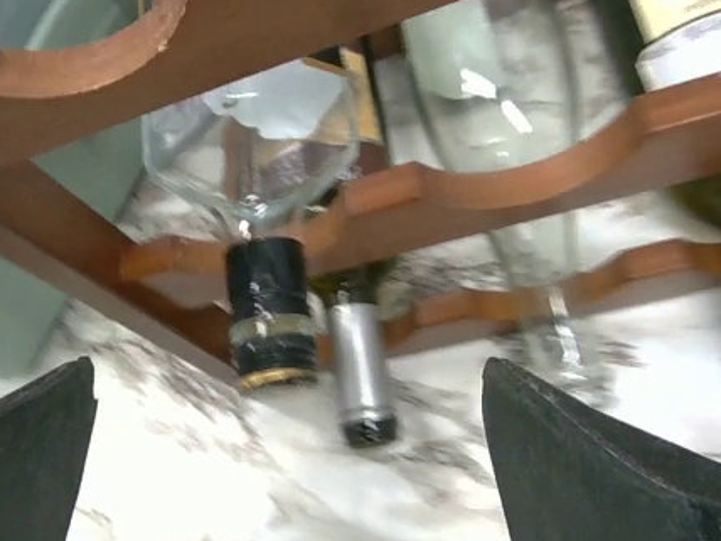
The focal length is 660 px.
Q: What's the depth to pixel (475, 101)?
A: 345mm.
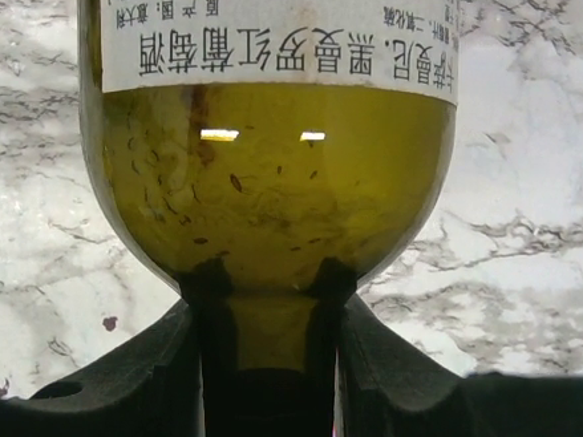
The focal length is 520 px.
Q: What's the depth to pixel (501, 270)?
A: 299mm.
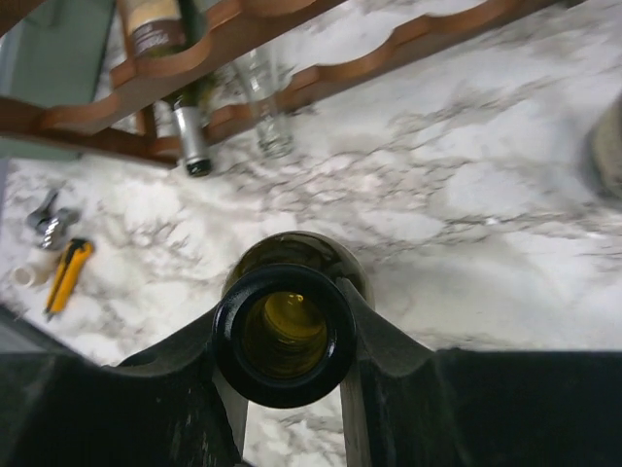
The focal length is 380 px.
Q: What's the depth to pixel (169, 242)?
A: 463mm.
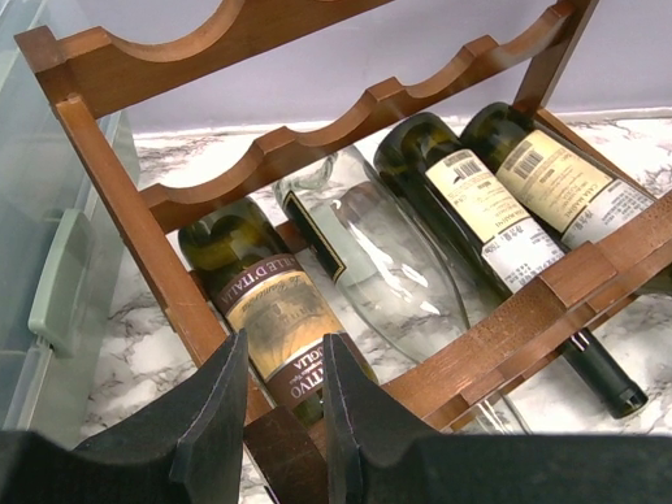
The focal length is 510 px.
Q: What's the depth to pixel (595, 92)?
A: 597mm.
